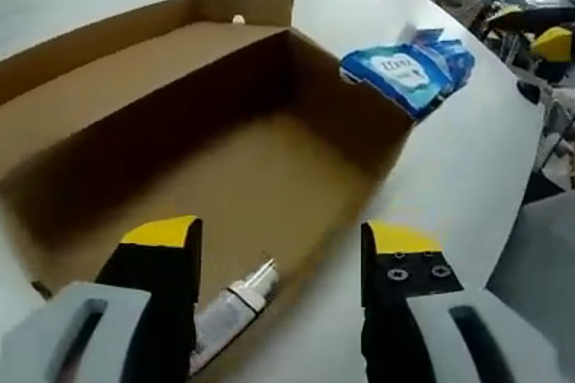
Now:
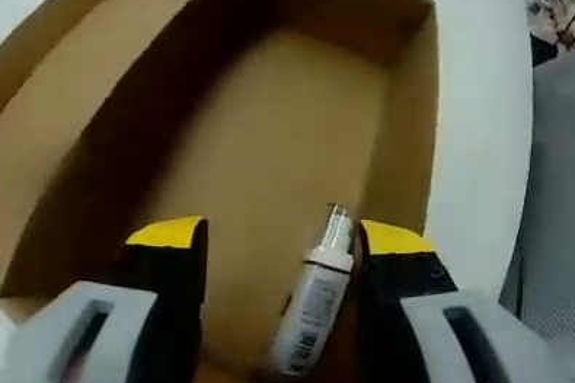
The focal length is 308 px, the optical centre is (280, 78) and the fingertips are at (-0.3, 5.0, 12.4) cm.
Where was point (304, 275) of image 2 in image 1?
[219, 298]
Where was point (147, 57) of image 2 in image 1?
[156, 95]
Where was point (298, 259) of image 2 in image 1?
[222, 284]
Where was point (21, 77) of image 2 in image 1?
[63, 69]
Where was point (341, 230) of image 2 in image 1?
[265, 278]
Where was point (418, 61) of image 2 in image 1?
[383, 171]
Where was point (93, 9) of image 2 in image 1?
[144, 40]
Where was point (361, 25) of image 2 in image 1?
[350, 126]
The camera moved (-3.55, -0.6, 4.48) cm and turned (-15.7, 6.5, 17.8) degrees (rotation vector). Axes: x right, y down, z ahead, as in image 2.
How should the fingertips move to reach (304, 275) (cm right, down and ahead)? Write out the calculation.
Same point in image 1: (219, 298)
Lens distortion: too large to triangulate
Estimated depth ≈ 14.9 cm
Right of the camera ≈ 1.4 cm
Down from the camera ≈ 11.2 cm
From the fingertips = (right, down, depth) - fingertips = (1.4, 11.2, 14.9) - (-0.3, 5.0, 12.4) = (1.7, 6.2, 2.5) cm
Between the fingers? no
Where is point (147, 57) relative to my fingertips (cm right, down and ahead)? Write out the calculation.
Same point in image 1: (156, 95)
Lens distortion: too large to triangulate
Estimated depth ≈ 15.0 cm
Right of the camera ≈ -6.9 cm
Down from the camera ≈ -1.1 cm
From the fingertips = (right, down, depth) - fingertips = (-6.9, -1.1, 15.0) - (-0.3, 5.0, 12.4) = (-6.6, -6.1, 2.6) cm
Between the fingers? no
